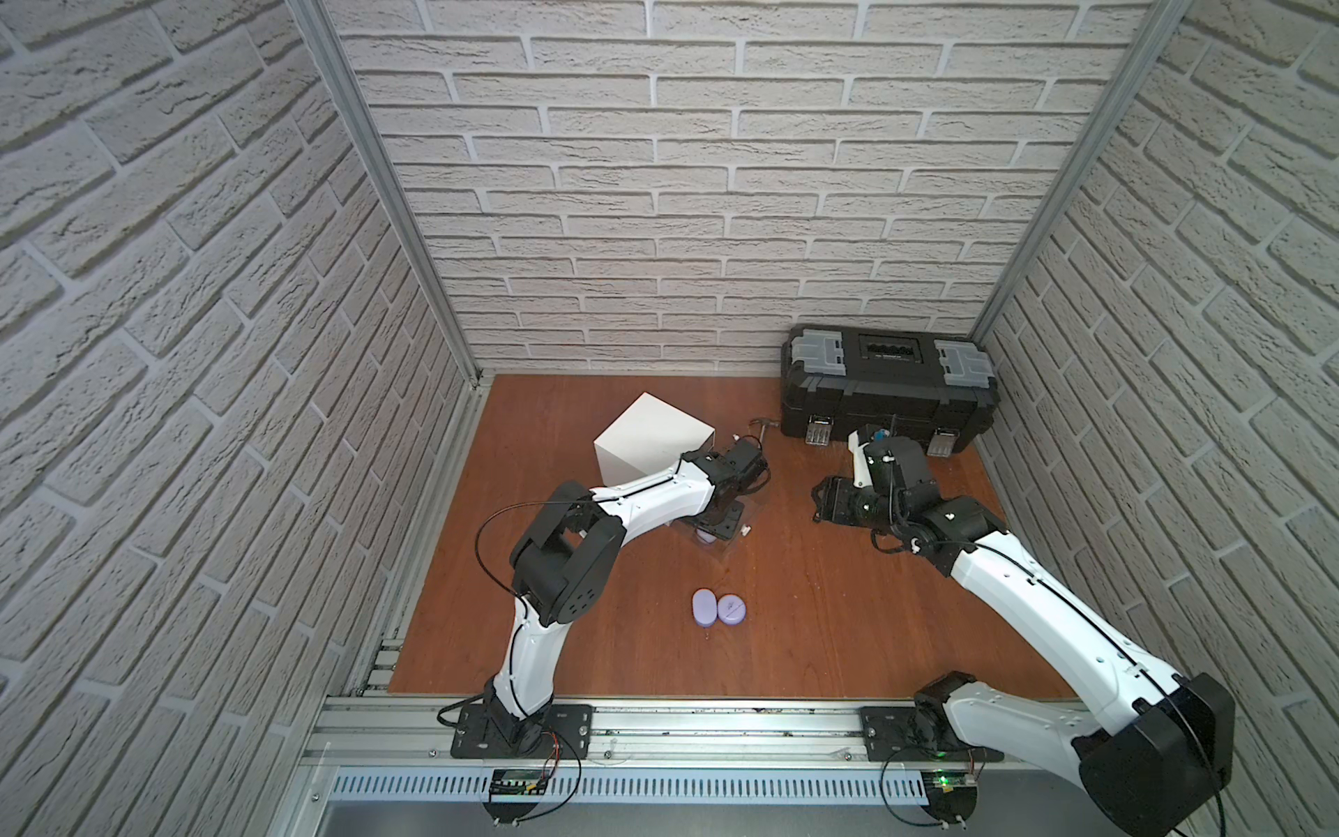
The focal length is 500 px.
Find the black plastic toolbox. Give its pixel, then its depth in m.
(843, 383), 0.981 m
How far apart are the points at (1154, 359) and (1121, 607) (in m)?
0.383
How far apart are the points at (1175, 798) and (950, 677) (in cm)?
30.9
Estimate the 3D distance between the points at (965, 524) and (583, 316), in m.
0.871
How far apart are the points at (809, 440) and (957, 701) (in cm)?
54.3
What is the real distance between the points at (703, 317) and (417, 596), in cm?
78.9
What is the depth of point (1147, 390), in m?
0.739
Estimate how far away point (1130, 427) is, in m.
0.768
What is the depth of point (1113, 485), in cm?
79.8
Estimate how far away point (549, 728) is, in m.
0.754
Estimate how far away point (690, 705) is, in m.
0.789
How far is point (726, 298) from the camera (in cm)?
110.6
